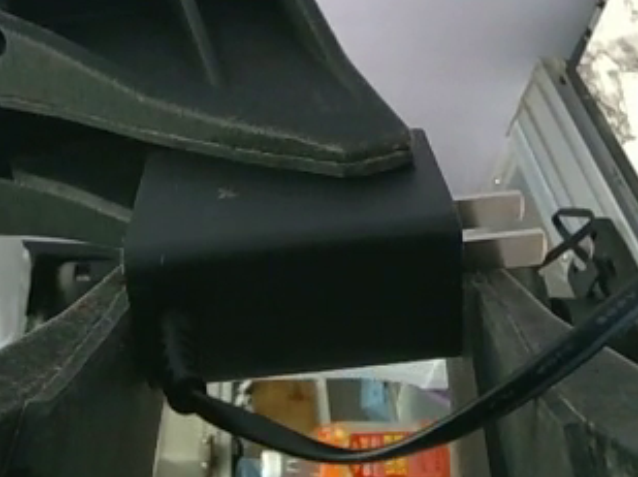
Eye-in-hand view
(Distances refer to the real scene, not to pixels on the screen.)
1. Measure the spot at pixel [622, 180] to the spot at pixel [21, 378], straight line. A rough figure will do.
57 centimetres
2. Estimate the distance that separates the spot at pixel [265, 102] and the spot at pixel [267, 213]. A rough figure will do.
3 centimetres
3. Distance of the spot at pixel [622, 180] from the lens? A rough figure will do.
60 centimetres
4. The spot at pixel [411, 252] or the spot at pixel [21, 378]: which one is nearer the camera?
the spot at pixel [21, 378]
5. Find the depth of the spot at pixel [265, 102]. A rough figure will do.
15 centimetres
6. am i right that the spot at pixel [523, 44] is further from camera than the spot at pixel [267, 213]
yep
